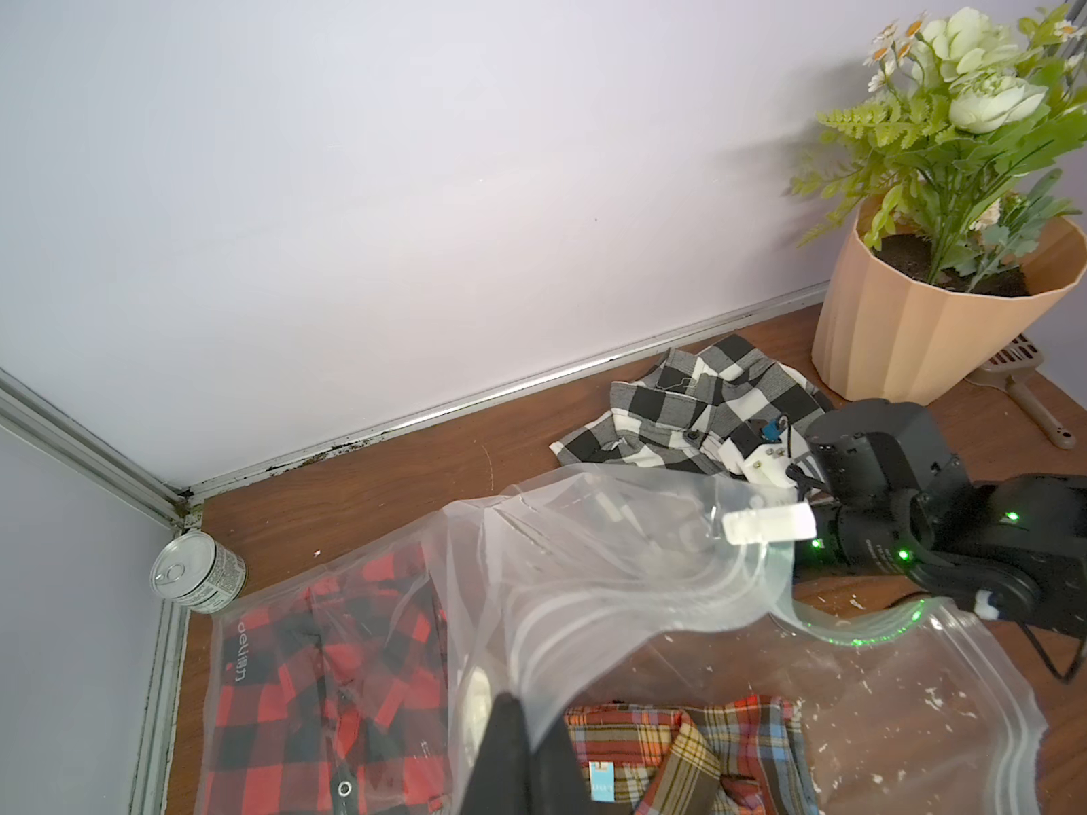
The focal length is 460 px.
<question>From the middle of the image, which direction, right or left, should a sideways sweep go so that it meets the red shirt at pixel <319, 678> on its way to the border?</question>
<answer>Left</answer>
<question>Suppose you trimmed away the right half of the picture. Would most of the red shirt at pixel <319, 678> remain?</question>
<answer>Yes</answer>
